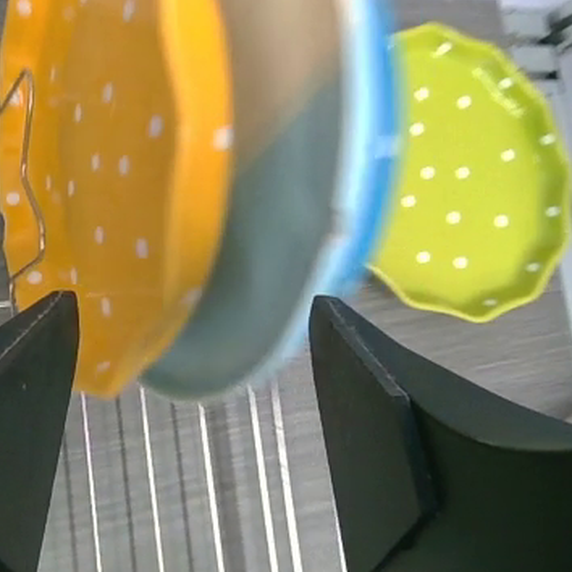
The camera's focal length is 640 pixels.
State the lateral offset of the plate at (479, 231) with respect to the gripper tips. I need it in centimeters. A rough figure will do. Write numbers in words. Nineteen centimetres right
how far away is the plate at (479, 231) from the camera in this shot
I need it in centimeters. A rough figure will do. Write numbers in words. Forty-two centimetres
